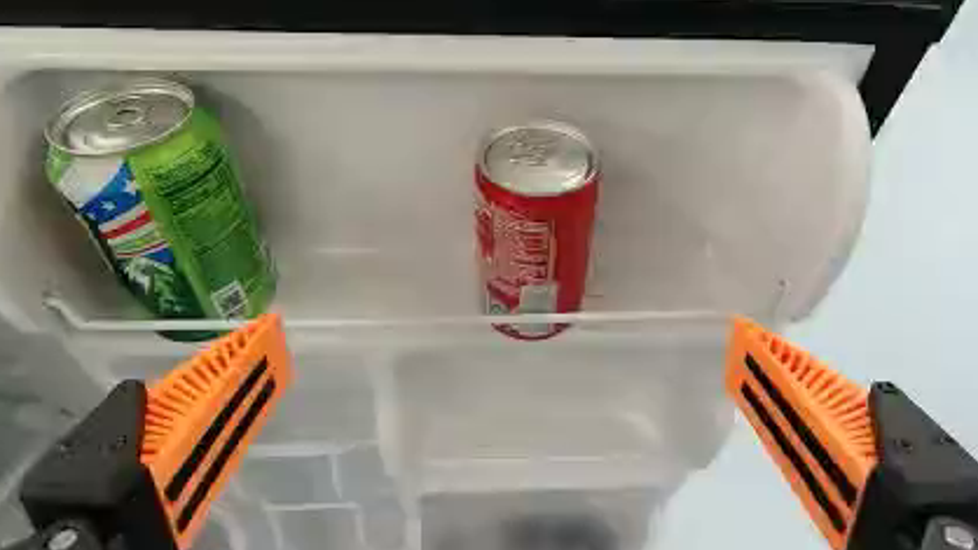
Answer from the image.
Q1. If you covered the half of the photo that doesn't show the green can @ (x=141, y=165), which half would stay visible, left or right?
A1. left

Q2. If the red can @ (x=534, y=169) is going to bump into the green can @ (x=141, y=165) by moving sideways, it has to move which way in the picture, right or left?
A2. left

